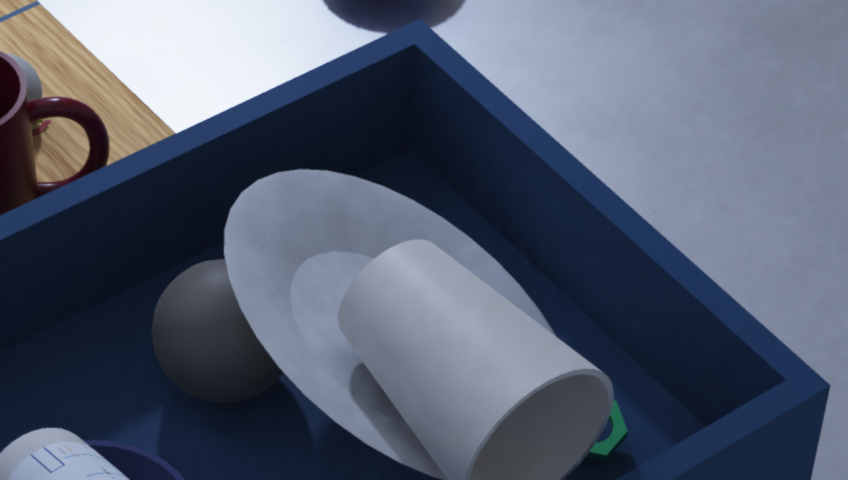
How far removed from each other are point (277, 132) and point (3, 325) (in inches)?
6.38

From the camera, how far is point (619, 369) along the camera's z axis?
1268 millimetres

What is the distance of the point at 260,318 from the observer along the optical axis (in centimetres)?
116.0

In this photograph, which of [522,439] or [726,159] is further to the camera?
[726,159]

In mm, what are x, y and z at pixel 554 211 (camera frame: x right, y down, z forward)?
(62, -14, 1276)

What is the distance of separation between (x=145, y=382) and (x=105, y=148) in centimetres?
12.0

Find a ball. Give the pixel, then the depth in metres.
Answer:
(209, 338), 1.201 metres

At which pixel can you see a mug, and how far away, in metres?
(20,140), 1.261 metres

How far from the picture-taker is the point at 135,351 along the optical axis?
1267 millimetres

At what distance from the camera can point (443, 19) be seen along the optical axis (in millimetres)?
1448

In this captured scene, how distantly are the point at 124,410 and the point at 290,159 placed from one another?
0.517 ft

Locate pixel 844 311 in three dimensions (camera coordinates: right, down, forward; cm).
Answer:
(20.6, 3.5, 130.4)

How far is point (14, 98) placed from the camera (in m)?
1.286

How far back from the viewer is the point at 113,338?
1.273m

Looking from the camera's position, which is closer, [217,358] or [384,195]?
[217,358]

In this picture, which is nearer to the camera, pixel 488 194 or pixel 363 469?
pixel 363 469

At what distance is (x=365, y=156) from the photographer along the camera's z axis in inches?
53.17

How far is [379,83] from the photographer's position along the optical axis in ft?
4.335

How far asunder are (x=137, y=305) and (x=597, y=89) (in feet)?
0.933
